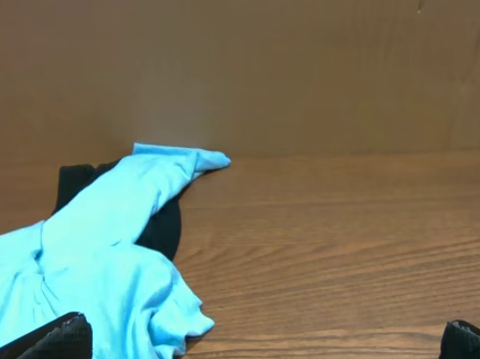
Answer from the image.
How far ahead, along the approach direction, is the blue garment at x=66, y=265 from the gripper fingers? In centimetres, please.
Answer:
19.8
For alignment with the black garment at x=158, y=237, would you move the gripper left or right?
Answer:
left
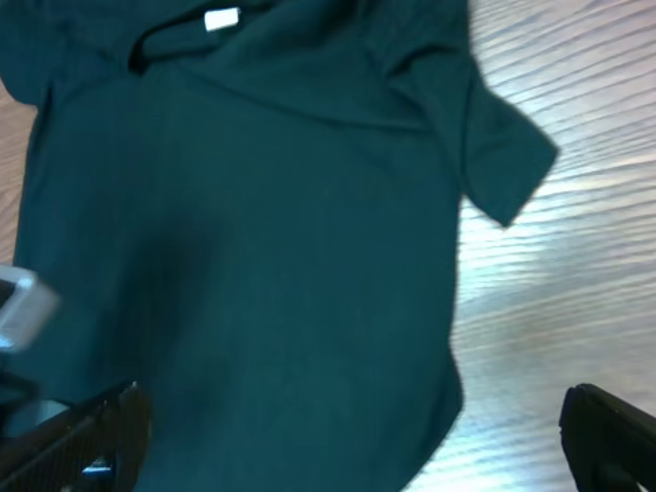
How far ahead, along the approach direction, is the black garment at x=258, y=155 from the gripper fingers? In centimetres, please.
Answer:
30.2
For alignment with the black garment at x=258, y=155, would you move the gripper left or right?
Answer:
left
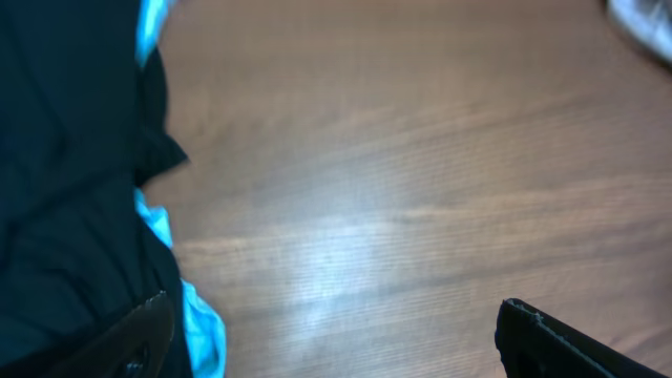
How far ahead, along the approach direction, is the black garment at x=87, y=263 from the gripper fingers? In centimetres, please.
Answer:
13.3
For alignment with the black garment at x=87, y=263, would you move the gripper left or right?
Answer:
left
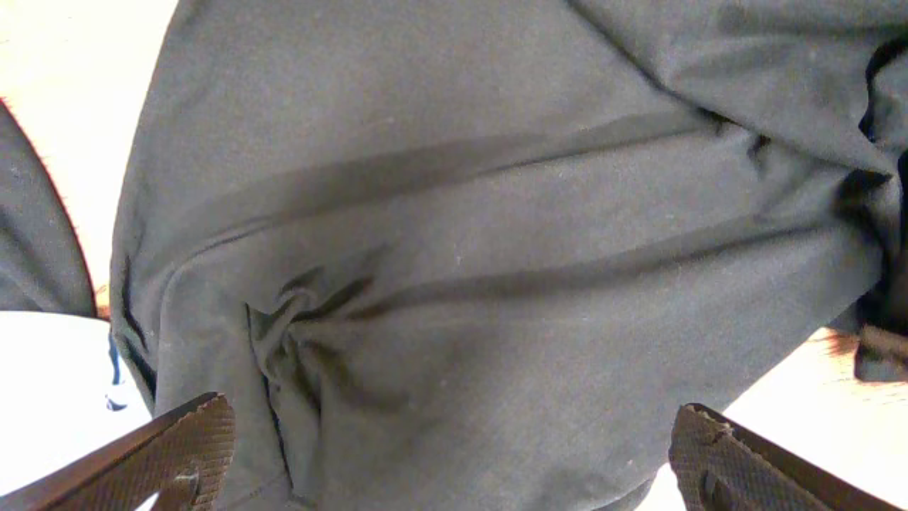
How far ahead, along the approach direction, is the black cloth at x=46, y=286 from the gripper fingers? In centimetres, please.
Answer:
14.0
For alignment with the black garment at x=500, y=217, would you move the gripper left or right?
Answer:
right
